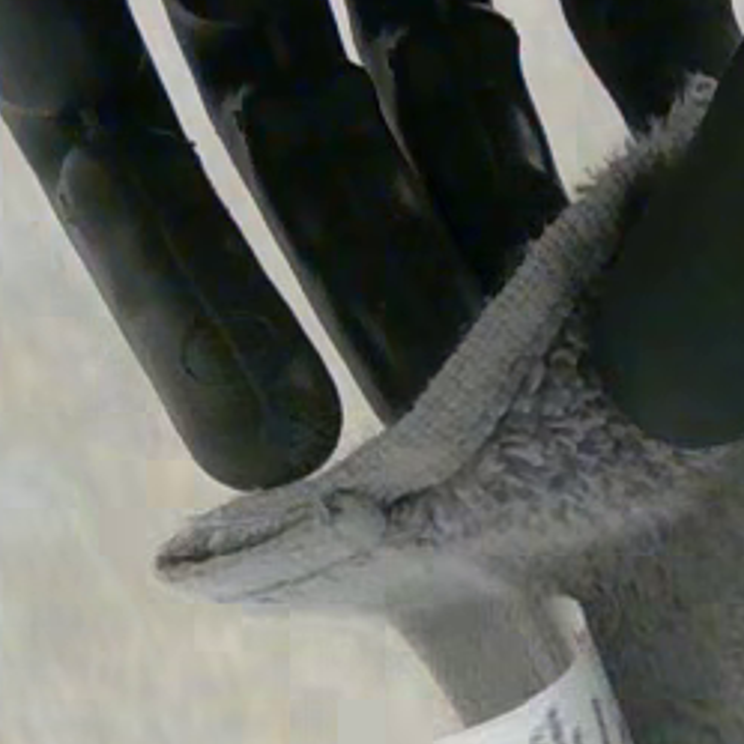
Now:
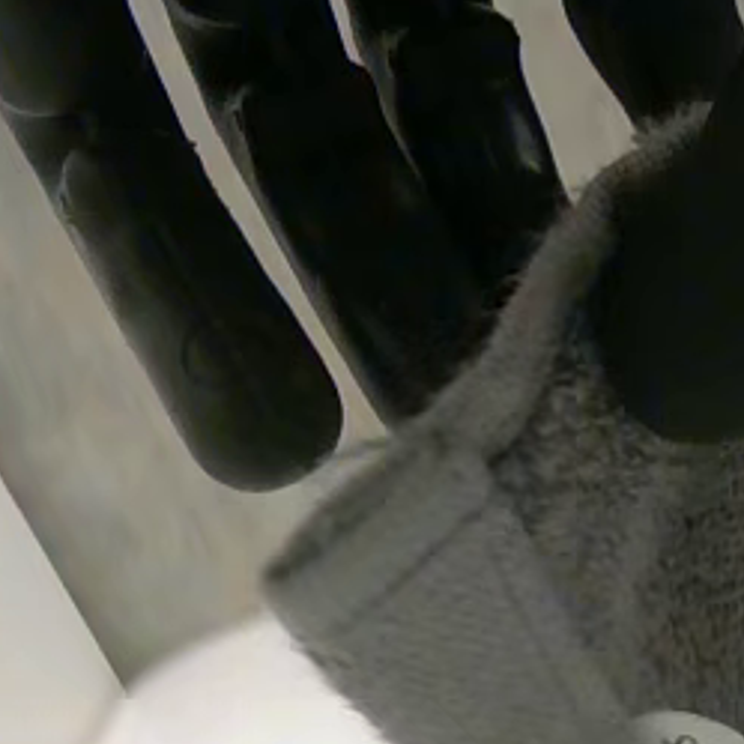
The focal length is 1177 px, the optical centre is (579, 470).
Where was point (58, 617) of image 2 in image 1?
out of view
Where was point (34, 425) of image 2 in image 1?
out of view
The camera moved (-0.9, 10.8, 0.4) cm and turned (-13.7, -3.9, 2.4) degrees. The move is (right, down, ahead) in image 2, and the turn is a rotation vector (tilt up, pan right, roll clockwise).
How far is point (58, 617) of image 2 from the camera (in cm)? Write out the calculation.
Same point in image 1: out of view, so can't triangulate
Depth: about 68.9 cm
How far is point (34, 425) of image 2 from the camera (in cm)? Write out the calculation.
Same point in image 1: out of view, so can't triangulate
Depth: about 69.2 cm
